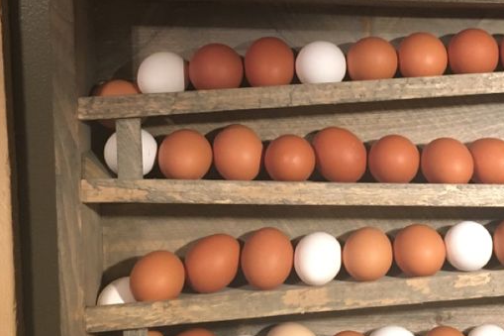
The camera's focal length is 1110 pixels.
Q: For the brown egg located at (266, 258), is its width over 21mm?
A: yes
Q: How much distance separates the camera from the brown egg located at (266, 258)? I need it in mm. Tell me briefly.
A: Looking through the camera, the brown egg located at (266, 258) is about 921mm away.
